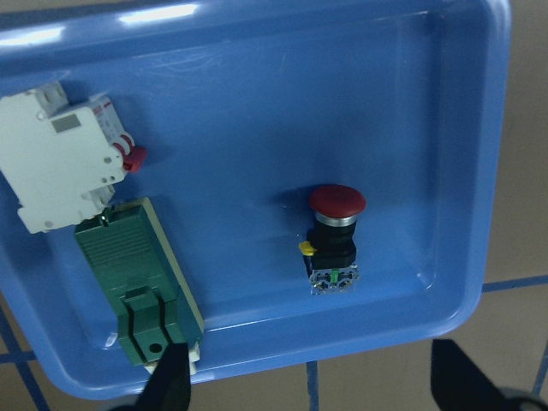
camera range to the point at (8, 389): 13 in.
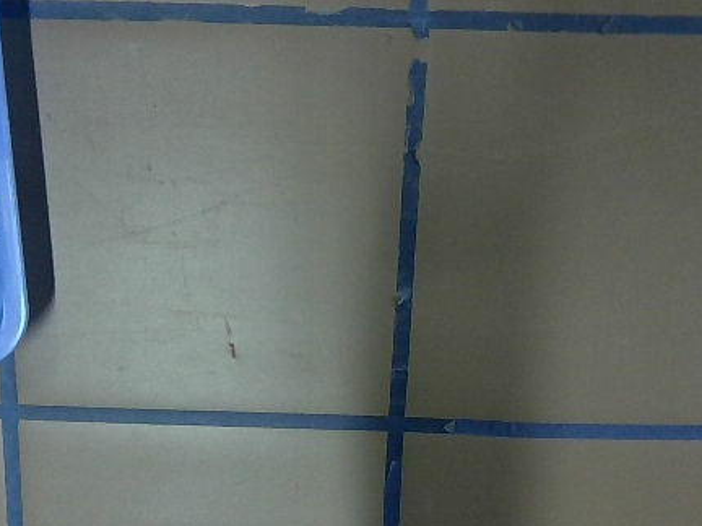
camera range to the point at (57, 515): 18 in.
